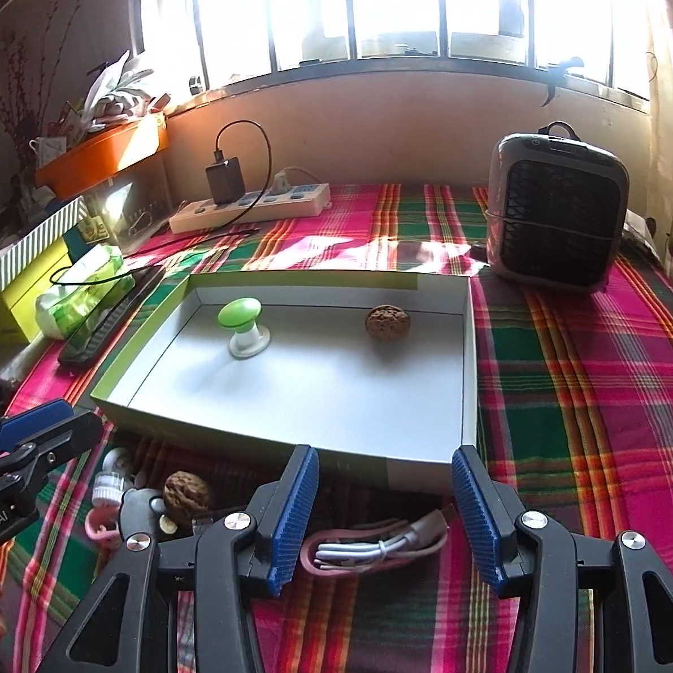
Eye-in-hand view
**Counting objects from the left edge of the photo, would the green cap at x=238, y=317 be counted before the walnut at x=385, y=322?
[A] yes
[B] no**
A

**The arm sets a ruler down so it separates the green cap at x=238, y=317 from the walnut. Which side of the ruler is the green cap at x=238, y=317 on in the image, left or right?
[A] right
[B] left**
B

